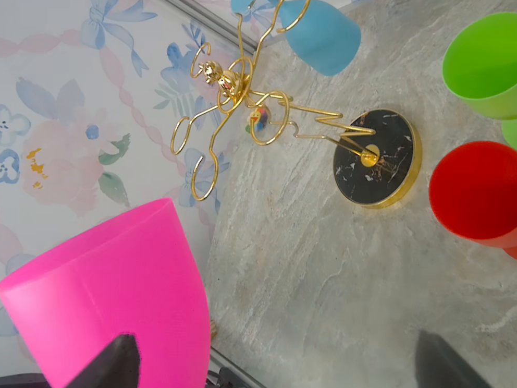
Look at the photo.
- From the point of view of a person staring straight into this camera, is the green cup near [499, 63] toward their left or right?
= left
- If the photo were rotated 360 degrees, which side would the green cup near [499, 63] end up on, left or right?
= right
